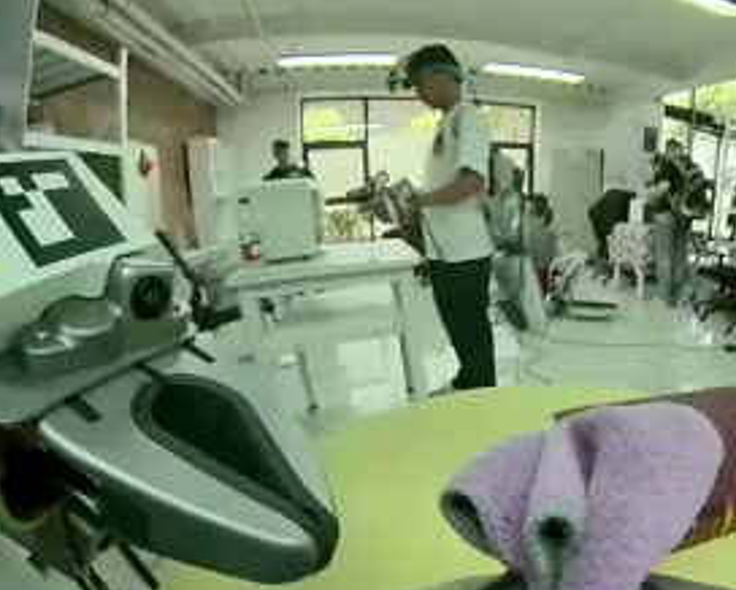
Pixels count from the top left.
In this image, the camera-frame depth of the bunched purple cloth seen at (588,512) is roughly 0.08 meters.
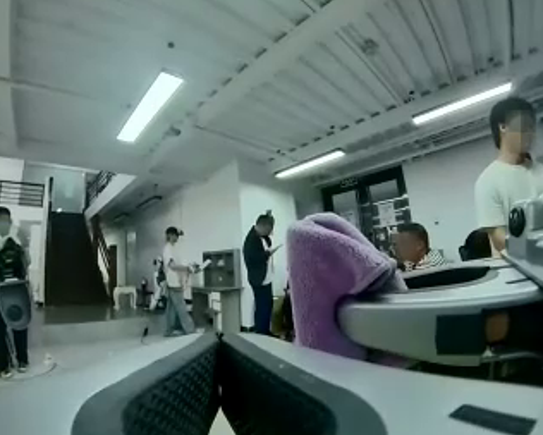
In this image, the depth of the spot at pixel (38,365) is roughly 1.98 meters.
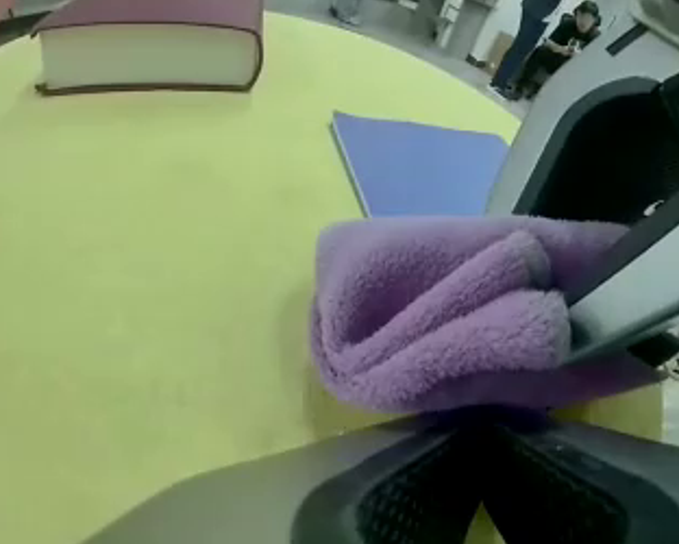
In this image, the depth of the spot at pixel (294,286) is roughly 0.13 meters.
